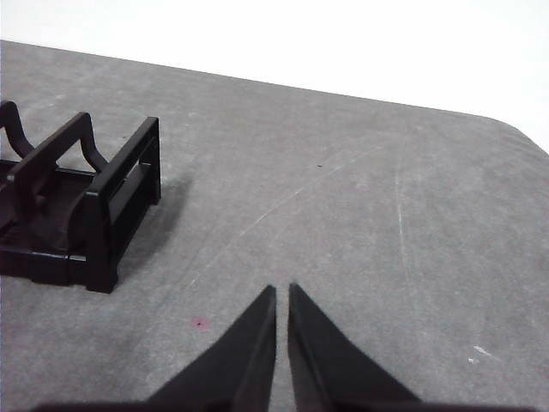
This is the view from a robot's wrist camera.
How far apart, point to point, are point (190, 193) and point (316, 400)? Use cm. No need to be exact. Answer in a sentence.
The distance from point (190, 193) to point (316, 400) is 31 cm.
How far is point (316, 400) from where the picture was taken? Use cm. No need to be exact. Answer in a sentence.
Point (316, 400) has a depth from the camera of 8 cm.
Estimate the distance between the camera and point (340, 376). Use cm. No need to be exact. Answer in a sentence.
From the look of it, point (340, 376) is 7 cm from the camera.
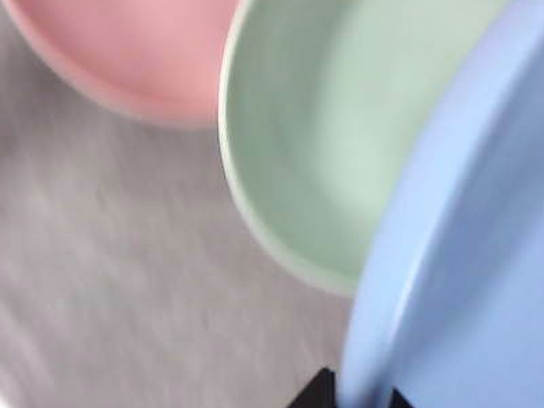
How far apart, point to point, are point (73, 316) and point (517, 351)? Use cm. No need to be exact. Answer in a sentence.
The distance from point (73, 316) to point (517, 351) is 33 cm.
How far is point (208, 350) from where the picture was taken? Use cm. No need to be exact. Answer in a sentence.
Point (208, 350) has a depth from the camera of 38 cm.
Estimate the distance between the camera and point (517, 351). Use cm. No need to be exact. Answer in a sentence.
From the look of it, point (517, 351) is 15 cm from the camera.
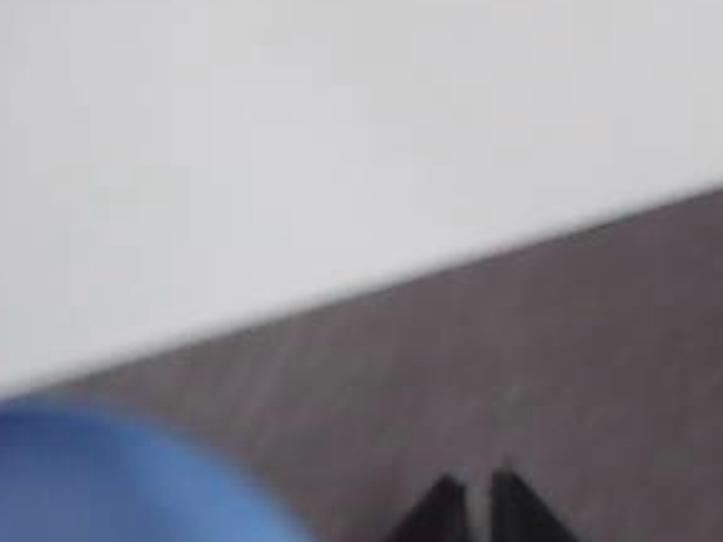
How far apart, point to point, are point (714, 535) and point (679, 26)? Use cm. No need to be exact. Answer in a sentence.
The distance from point (714, 535) to point (679, 26) is 37 cm.
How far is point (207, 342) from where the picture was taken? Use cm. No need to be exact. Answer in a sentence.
Point (207, 342) has a depth from the camera of 83 cm.
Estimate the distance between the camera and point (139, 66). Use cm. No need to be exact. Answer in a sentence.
From the look of it, point (139, 66) is 76 cm from the camera.
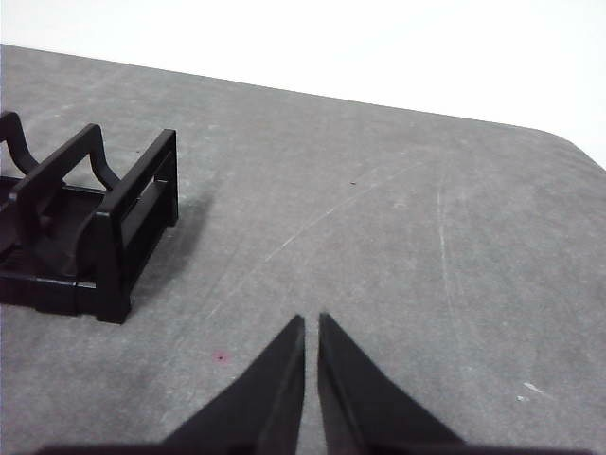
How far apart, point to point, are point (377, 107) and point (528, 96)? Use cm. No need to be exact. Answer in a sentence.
The distance from point (377, 107) to point (528, 96) is 24 cm.
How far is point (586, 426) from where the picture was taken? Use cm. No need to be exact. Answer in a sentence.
Point (586, 426) has a depth from the camera of 25 cm.
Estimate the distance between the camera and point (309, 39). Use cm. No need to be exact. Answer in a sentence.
From the look of it, point (309, 39) is 65 cm from the camera.
